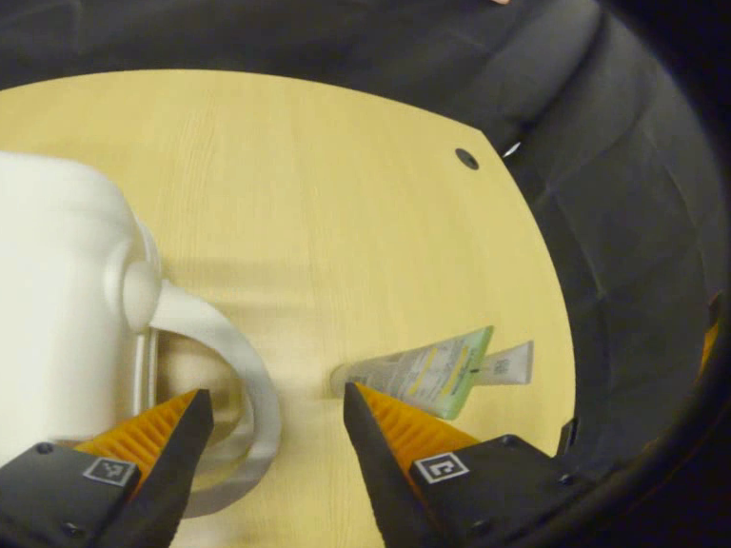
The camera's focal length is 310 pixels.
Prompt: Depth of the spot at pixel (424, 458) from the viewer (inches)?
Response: The camera is 3 inches from the spot at pixel (424, 458).

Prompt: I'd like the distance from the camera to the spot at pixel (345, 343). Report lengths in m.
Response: Maybe 0.26 meters.

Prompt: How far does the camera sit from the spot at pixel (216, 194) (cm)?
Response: The depth is 26 centimeters.

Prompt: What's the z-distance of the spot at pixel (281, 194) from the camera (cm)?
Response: Maybe 29 centimeters.

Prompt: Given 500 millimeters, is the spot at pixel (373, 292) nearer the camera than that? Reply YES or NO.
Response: YES

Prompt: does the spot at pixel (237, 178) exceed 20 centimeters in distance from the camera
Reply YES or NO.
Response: YES

